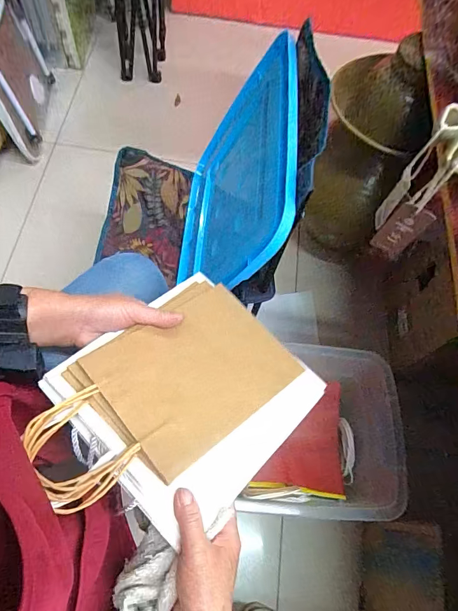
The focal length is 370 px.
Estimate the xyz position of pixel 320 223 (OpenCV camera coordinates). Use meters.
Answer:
(0.237, -0.204, 1.102)

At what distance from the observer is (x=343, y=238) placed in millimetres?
1092

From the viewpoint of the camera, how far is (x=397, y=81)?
0.838 m

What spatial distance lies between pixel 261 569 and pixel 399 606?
271 mm

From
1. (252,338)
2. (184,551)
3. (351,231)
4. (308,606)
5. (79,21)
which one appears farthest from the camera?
(79,21)

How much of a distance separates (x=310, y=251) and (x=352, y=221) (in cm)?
14.1

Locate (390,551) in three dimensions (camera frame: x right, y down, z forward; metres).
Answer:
(0.305, 0.475, 0.680)

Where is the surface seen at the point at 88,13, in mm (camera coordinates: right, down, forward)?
(-539, -1053, 1516)

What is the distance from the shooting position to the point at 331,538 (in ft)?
2.451

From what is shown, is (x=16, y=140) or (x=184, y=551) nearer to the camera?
(x=184, y=551)

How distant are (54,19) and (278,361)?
1542 millimetres

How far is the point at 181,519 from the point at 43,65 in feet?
5.033

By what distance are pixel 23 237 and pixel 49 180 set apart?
0.206 metres

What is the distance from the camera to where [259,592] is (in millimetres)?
723

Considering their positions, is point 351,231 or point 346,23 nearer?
point 351,231

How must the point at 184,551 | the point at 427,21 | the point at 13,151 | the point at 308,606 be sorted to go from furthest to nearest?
the point at 13,151 > the point at 427,21 > the point at 308,606 > the point at 184,551

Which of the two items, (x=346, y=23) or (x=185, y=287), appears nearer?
(x=185, y=287)

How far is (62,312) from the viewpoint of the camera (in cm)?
36.9

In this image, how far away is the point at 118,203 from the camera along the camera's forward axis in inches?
30.78

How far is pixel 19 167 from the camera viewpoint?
119.2cm

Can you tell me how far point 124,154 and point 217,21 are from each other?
130.0cm

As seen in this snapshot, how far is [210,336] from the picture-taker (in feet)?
1.382

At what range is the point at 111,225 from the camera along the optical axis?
0.773 metres
